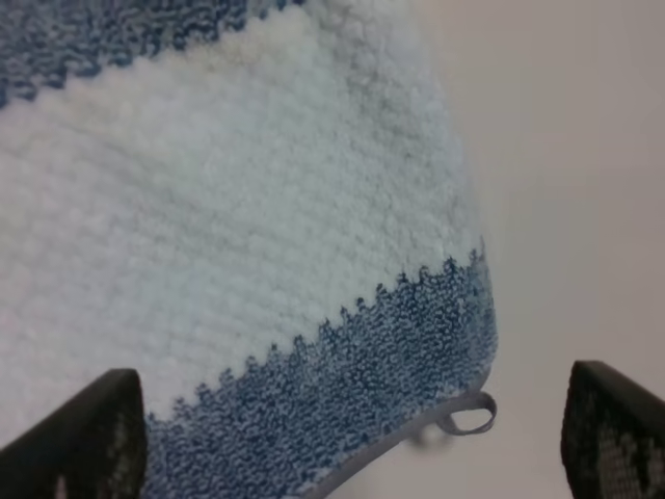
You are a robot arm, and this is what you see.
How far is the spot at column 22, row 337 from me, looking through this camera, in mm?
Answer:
179 mm
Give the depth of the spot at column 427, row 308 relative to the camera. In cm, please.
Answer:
21.7 cm
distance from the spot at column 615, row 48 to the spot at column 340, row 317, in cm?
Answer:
17.9 cm
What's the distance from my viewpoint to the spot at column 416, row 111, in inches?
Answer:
7.9 in
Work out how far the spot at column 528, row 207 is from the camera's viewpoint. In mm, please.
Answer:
268 mm
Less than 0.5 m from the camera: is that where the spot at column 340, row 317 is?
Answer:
Yes
